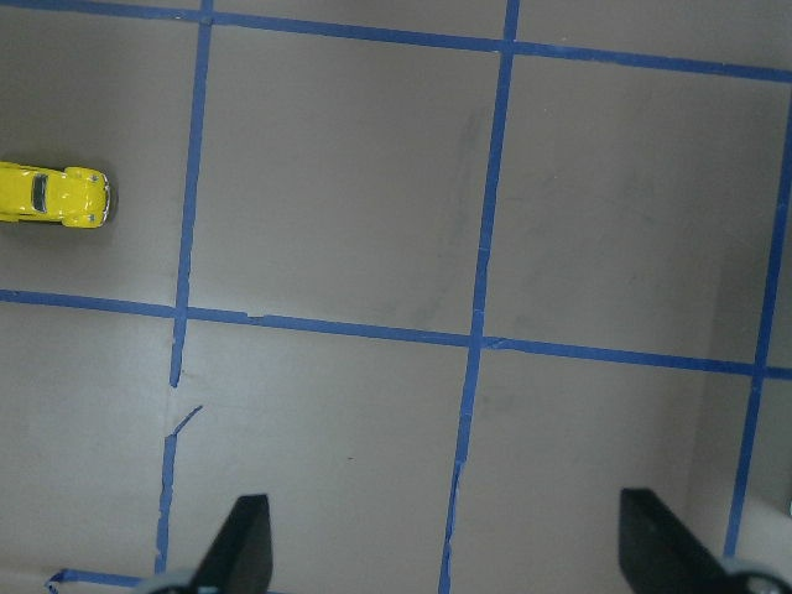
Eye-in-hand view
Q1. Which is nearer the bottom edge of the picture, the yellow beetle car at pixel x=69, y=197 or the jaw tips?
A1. The jaw tips are closer to the bottom edge than the yellow beetle car at pixel x=69, y=197.

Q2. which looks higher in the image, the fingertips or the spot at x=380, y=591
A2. In the image, the fingertips appear higher than the spot at x=380, y=591.

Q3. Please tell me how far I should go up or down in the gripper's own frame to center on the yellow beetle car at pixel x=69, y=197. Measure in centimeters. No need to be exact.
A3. Go 10 cm up.

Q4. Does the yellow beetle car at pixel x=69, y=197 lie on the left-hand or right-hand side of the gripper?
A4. Hmm, left.

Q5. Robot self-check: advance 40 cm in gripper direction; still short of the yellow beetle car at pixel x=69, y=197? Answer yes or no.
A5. no

